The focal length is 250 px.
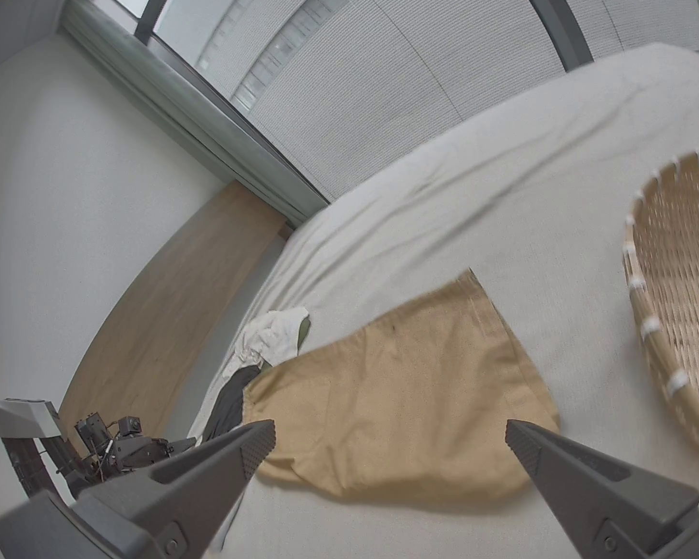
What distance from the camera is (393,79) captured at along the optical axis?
89.7 centimetres

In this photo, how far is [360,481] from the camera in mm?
201

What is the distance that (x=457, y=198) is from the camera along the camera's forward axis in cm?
45.5

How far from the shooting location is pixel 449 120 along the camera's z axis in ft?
3.056

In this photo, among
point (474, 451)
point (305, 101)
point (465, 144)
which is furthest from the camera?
point (305, 101)

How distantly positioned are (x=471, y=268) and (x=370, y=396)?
0.715ft

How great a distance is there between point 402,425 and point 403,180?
72.7cm

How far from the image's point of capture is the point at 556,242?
0.234m

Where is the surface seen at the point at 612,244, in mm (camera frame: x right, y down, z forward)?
(273, -44, 175)

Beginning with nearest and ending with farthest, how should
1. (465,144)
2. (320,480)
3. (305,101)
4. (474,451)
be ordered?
(474,451) → (320,480) → (465,144) → (305,101)

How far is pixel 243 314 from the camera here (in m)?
1.170

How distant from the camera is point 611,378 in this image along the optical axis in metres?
0.118

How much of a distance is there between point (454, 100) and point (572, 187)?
2.892 ft

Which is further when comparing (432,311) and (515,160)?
(515,160)

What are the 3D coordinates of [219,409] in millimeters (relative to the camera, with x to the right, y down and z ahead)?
(-340, 317, 556)

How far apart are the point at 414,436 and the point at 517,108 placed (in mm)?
875

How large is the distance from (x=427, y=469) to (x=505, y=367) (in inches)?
4.64

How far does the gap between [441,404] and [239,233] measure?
1.290 meters

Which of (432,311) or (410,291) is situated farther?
(410,291)

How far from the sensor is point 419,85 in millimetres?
879

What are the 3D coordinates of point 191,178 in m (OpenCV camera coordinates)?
(-0.890, -0.565, 1.248)

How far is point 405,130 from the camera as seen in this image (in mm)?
1031

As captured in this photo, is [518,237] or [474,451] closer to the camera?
[474,451]
